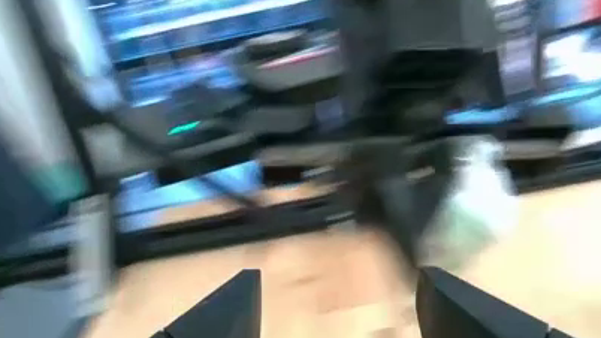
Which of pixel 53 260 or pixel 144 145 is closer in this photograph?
pixel 144 145

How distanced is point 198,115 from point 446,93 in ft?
2.783

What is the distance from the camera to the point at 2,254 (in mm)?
721

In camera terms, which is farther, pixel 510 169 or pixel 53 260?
pixel 53 260

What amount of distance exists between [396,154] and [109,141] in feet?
1.536

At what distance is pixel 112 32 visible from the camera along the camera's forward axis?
11.870 feet

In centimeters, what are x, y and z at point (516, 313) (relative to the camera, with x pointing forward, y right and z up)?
(7.9, 3.6, -2.4)

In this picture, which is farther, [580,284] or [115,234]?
[115,234]

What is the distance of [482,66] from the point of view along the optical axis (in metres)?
0.242

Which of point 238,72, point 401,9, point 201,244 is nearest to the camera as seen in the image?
point 401,9

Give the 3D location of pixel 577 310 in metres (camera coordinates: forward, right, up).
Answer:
(0.425, 0.250, -0.127)

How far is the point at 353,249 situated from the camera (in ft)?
1.966

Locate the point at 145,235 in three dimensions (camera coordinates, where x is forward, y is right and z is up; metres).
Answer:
(0.706, -0.228, -0.098)

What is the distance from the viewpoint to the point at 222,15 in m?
3.655

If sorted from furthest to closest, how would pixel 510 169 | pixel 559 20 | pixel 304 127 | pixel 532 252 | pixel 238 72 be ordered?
pixel 559 20 > pixel 238 72 > pixel 532 252 > pixel 510 169 > pixel 304 127

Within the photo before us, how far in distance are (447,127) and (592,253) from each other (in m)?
0.341

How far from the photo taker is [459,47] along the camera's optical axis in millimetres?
229

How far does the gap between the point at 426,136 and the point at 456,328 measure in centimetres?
19.3

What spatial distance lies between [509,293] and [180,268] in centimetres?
40.3

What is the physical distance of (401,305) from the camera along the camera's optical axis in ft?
1.569

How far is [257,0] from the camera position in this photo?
144.01 inches

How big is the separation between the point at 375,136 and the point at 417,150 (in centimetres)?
2.7

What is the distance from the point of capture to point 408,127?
0.266 m
